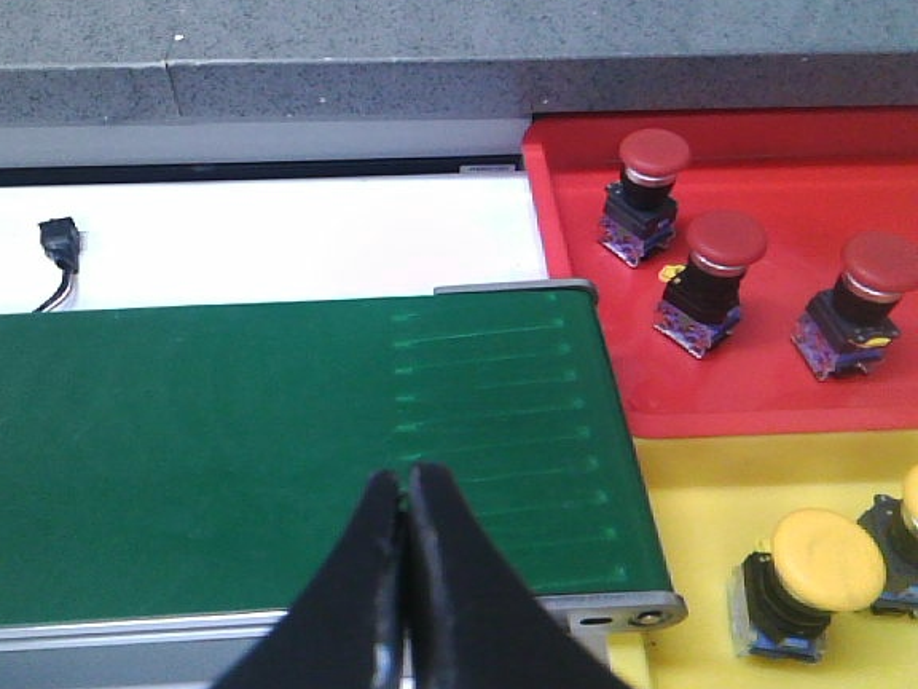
[INFO] the yellow button at [831, 565] aperture needed: 1.5 inches
[INFO] est. distance the yellow tray at [721, 492] to the yellow button at [831, 565]: 4.0 inches
[INFO] the red tray at [819, 174] distance from viewpoint: 20.7 inches
